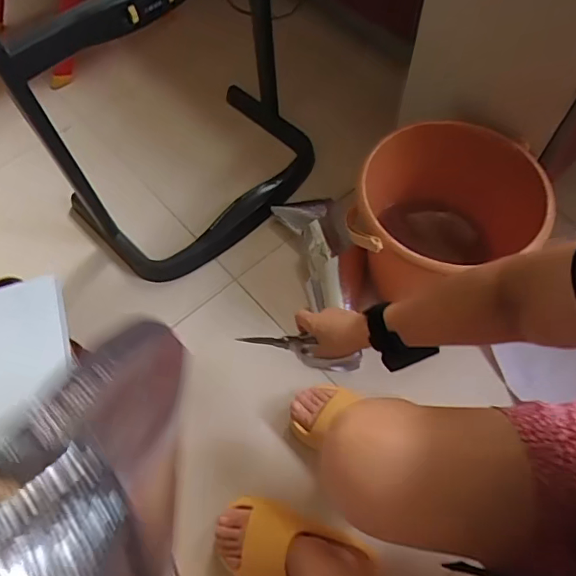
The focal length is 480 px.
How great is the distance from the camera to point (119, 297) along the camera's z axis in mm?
975

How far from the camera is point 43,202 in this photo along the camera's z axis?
3.244 ft

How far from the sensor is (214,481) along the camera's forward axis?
31.23 inches

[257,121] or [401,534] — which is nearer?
[401,534]

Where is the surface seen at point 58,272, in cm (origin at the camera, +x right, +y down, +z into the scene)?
(-48.4, -3.3, 101.1)

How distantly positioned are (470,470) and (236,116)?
38.31 inches

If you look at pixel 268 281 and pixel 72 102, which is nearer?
pixel 268 281

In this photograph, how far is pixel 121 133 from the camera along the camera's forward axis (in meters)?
1.155

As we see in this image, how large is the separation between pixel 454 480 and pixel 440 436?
34 mm

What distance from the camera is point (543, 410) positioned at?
1.404ft

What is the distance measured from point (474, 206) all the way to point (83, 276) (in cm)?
78.4

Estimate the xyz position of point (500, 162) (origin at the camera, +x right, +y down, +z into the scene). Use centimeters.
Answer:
(35.0, -20.8, 78.1)

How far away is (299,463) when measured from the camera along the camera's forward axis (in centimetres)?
81.5

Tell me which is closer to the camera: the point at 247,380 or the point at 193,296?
the point at 247,380

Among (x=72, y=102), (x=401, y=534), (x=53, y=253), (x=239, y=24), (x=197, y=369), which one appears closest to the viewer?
(x=401, y=534)

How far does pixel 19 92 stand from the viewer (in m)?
0.638

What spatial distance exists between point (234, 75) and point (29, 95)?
52.0cm

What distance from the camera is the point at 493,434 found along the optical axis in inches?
15.70

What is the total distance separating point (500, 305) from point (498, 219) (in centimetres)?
49.5

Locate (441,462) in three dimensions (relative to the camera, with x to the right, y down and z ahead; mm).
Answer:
(125, 142, 388)

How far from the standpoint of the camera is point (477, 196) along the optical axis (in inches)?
33.18

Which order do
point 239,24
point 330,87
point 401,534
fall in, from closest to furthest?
point 401,534 → point 239,24 → point 330,87

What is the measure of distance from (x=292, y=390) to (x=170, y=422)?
0.682ft
